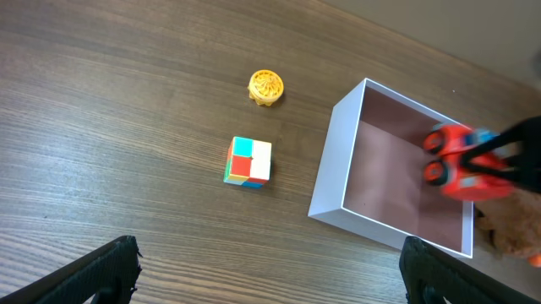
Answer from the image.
Does the multicoloured puzzle cube at x=248, y=154 fit in 0.1 metres of space side to side?
A) Yes
B) No
Answer:
A
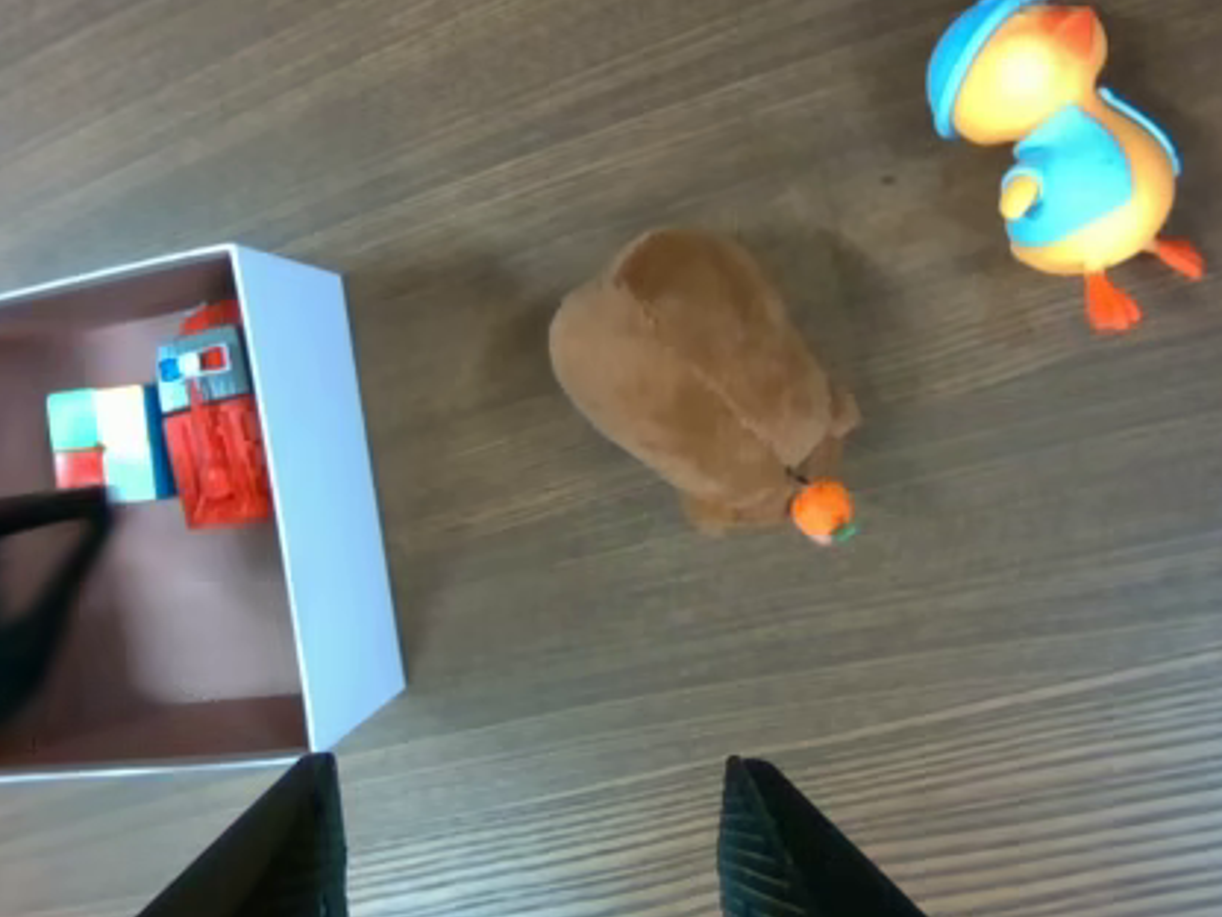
Does the plush at x=688, y=374 fit in 0.2 metres of space side to side?
A) Yes
B) No
Answer:
A
